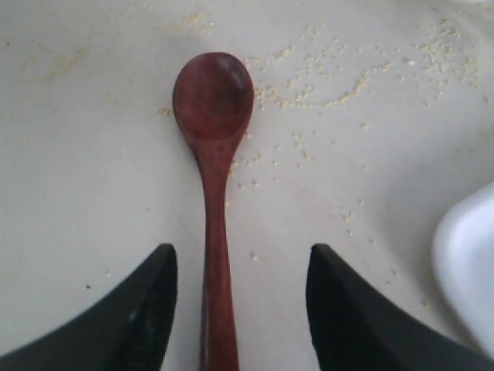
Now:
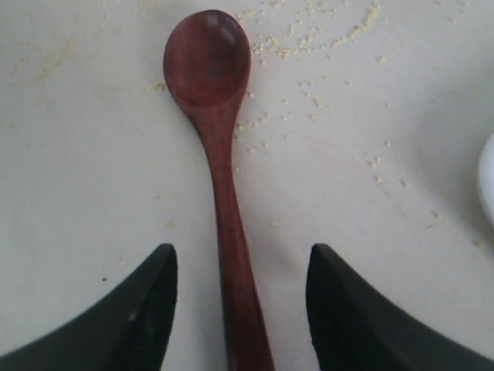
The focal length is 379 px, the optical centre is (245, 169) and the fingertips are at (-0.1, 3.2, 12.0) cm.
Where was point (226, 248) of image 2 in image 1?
[212, 274]
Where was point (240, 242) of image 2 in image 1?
[225, 270]
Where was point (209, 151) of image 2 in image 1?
[206, 181]
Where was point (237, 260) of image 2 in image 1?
[221, 286]
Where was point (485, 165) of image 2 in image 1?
[440, 234]
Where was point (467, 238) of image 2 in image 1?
[417, 297]
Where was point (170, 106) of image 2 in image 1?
[173, 132]
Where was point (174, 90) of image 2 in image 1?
[180, 119]
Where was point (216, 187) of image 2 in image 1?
[209, 216]
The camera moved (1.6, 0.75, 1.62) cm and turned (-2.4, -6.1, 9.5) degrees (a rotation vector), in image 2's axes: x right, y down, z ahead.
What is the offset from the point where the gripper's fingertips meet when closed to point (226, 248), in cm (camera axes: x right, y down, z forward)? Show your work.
In image 1: (212, 274)
Lens distortion: small
Corrected for the turn = (212, 274) rotated by (2.4, 6.1, -9.5) degrees = (269, 258)
Disparity in x = 269 - 226 = 43 px
Pixels from centre = 269 - 245 = 24 px
Depth = (focal length * move right - pixels from centre * move ahead) / disparity = (379 * 1.6 - 24 * 1.62) / 43 = (606.4 - 38.88) / 43 = 567.52 / 43 = 13.2 cm
Right of the camera = (x - centre x) * depth / focal length = (226 - 245) * 13.2 / 379 = -0.7 cm
Down from the camera = (y - centre y) * depth / focal length = (248 - 169) * 13.2 / 379 = 2.8 cm
From the fingertips = (right, down, depth) - fingertips = (-0.7, 2.8, 13.2) - (-0.1, 3.2, 12.0) = (-0.6, -0.4, 1.2) cm
If I closed now, would that point be between the fingertips? maybe
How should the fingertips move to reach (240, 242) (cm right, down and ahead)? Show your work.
In image 1: (225, 270)
Lens distortion: small
Corrected for the turn = (225, 270) rotated by (2.4, 6.1, -9.5) degrees = (281, 252)
Disparity in x = 281 - 240 = 41 px
Pixels from centre = 281 - 245 = 36 px
Depth = (focal length * move right - pixels from centre * move ahead) / disparity = (379 * 1.6 - 36 * 1.62) / 41 = (606.4 - 58.32) / 41 = 548.08 / 41 = 13.4 cm
Right of the camera = (x - centre x) * depth / focal length = (240 - 245) * 13.4 / 379 = -0.2 cm
Down from the camera = (y - centre y) * depth / focal length = (242 - 169) * 13.4 / 379 = 2.6 cm
From the fingertips = (right, down, depth) - fingertips = (-0.2, 2.6, 13.4) - (-0.1, 3.2, 12.0) = (-0.1, -0.6, 1.4) cm
If I closed now, would that point be between the fingertips? no
